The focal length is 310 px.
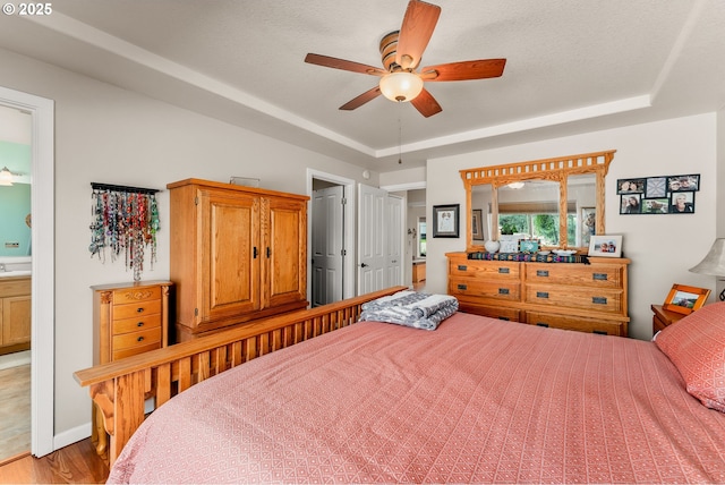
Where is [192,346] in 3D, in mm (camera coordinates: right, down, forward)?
(-756, 460, 1375)

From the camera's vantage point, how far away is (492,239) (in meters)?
3.81

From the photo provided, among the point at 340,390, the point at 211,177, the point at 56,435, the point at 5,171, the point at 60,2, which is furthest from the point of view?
the point at 5,171

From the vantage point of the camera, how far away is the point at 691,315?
1495 millimetres

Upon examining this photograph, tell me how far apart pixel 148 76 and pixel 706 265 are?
4.03 metres

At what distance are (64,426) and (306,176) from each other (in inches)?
119

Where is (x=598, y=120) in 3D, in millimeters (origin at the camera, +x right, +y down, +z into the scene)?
(2230, -1150, 2928)

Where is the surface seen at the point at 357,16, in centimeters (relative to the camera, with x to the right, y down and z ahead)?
(-3, -127, 174)

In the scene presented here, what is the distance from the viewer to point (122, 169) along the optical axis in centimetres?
234

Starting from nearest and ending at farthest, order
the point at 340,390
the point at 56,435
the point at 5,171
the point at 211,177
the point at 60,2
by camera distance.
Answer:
the point at 340,390 < the point at 60,2 < the point at 56,435 < the point at 211,177 < the point at 5,171

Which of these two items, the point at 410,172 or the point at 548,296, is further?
the point at 410,172

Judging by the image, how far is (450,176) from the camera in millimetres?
4180

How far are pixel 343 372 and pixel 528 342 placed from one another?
1.06 meters

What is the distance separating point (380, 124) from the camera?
130 inches

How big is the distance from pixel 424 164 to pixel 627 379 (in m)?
3.78

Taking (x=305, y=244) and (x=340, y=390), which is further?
(x=305, y=244)

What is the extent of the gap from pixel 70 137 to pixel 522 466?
300 cm

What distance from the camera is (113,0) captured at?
160 centimetres

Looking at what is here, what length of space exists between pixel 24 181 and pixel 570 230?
6.52 metres

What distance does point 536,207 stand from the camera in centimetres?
361

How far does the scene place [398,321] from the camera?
6.52 ft

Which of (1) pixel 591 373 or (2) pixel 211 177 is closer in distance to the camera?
(1) pixel 591 373

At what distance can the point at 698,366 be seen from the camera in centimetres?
113
